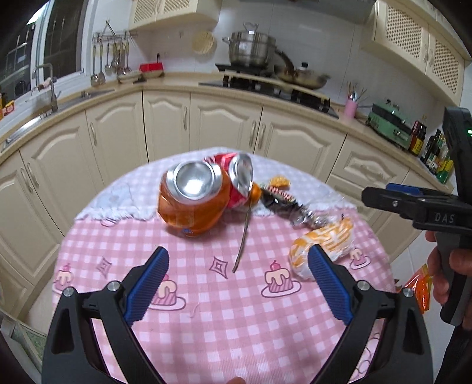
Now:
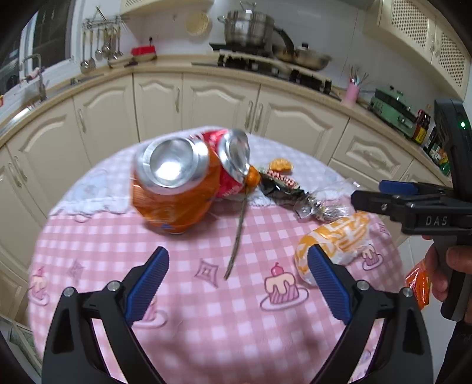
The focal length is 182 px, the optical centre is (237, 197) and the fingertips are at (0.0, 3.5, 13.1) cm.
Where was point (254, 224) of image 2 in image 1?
[256, 230]
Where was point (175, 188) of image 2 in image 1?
[196, 200]
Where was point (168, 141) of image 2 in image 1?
[190, 164]
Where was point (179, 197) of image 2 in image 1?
[198, 207]
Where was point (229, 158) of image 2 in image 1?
[236, 177]
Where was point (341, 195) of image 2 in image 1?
[332, 206]
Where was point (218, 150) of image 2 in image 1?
[228, 170]
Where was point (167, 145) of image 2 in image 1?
[190, 166]
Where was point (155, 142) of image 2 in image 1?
[181, 164]
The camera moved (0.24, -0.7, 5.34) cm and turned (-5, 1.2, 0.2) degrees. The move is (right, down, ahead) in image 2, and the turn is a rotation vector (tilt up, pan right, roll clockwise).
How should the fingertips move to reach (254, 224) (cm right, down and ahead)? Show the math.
In image 1: (256, 230)
Lens distortion: small
Without the rotation = (256, 230) rotated by (5, -1.2, -0.2) degrees = (252, 214)
Disparity in y = 214 − 224 = -10 px
Pixels from centre = 214 − 197 = 17 px
Depth = (focal length × move down − pixels from centre × move ahead) ÷ disparity = (182 × (-0.7) − 17 × 5.34) ÷ (-10) = (-127.4 − 90.78) ÷ (-10) = -218.18 ÷ (-10) = 21.8 cm
Right of the camera = (x − centre x) × depth ÷ focal length = (254 − 237) × 21.8 ÷ 182 = 2.0 cm
Down from the camera = (y − centre y) × depth ÷ focal length = (224 − 197) × 21.8 ÷ 182 = 3.2 cm
Offset = (right, down, depth) − fingertips = (2.0, 3.2, 21.8) − (0.0, 3.5, 13.1) = (2.0, -0.3, 8.7) cm
Is that point where the fingertips would close? no
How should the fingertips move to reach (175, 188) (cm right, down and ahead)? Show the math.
In image 1: (196, 200)
Lens distortion: too large to triangulate
Depth by eye ≈ 14.2 cm
Right of the camera ≈ -5.1 cm
Down from the camera ≈ -0.7 cm
Offset = (right, down, depth) − fingertips = (-5.1, -0.7, 14.2) − (0.0, 3.5, 13.1) = (-5.1, -4.2, 1.1) cm
Is that point where the fingertips would close? no
